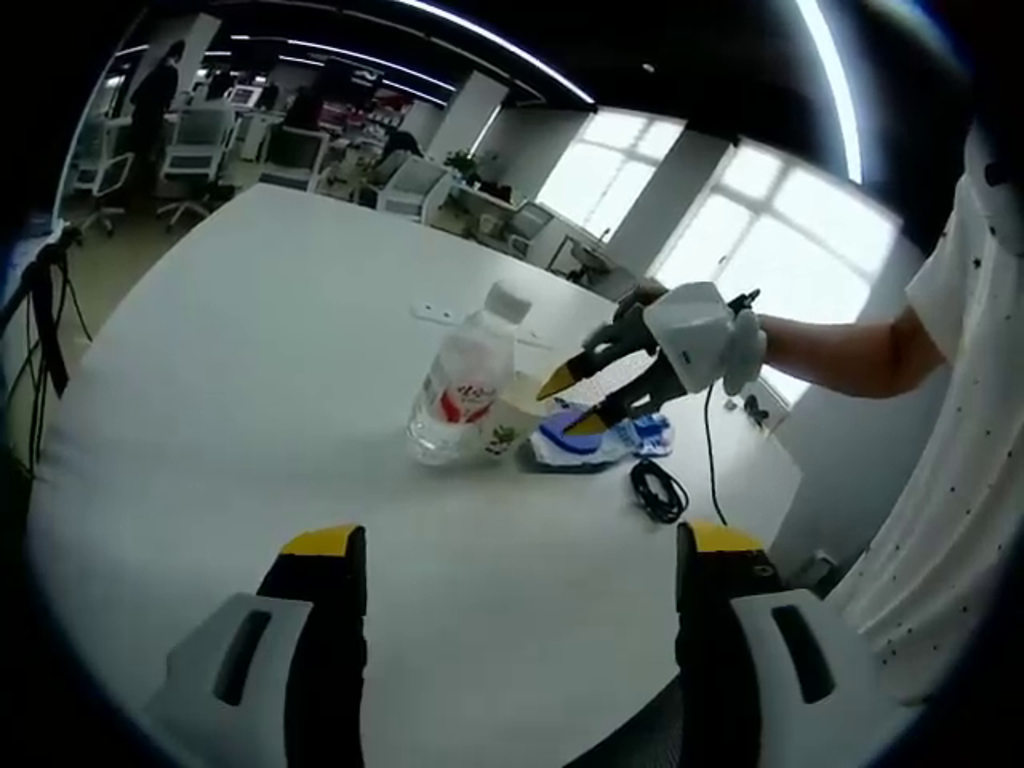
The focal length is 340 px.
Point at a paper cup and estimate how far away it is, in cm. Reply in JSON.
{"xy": [517, 415], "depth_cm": 30.7}
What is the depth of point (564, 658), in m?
0.200
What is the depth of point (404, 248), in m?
0.713
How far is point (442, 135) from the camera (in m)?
4.398
